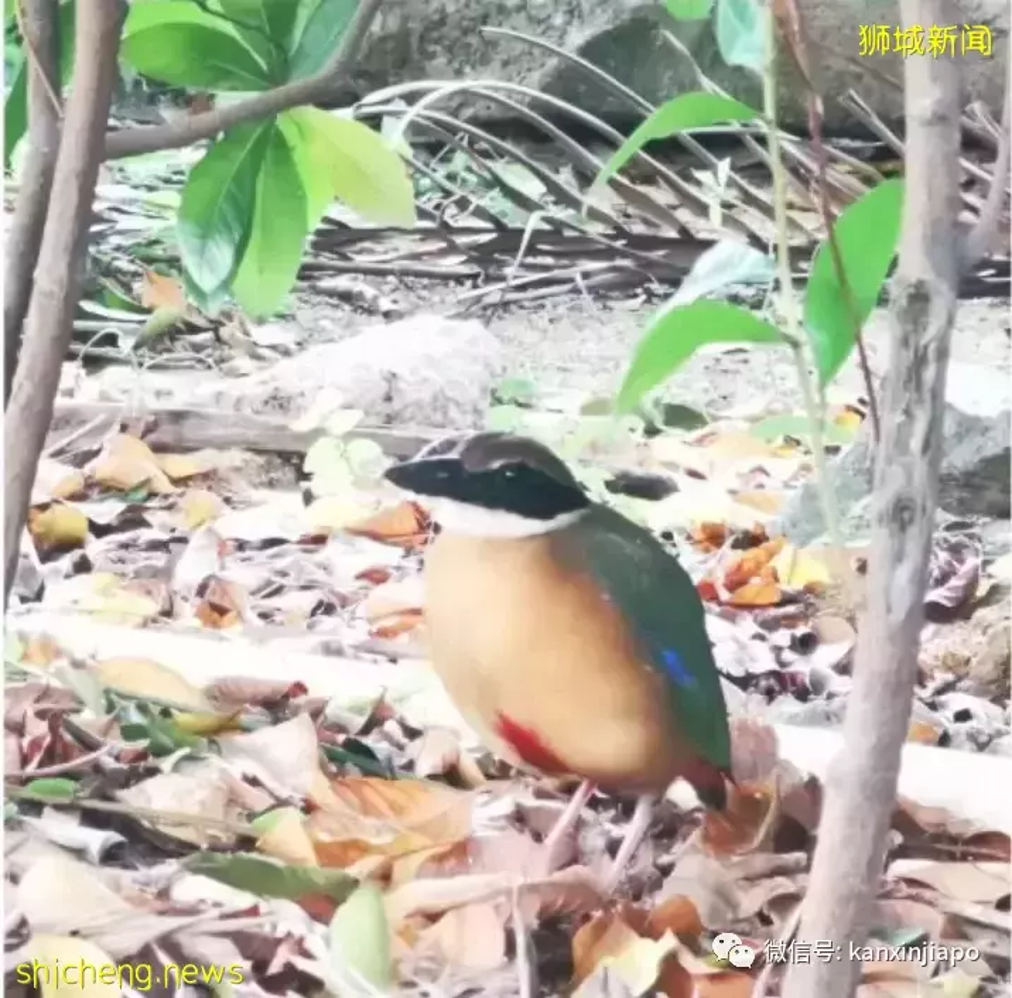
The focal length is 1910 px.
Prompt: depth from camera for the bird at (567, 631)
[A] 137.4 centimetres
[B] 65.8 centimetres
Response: B

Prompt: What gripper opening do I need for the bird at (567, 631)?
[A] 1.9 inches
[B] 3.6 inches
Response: B

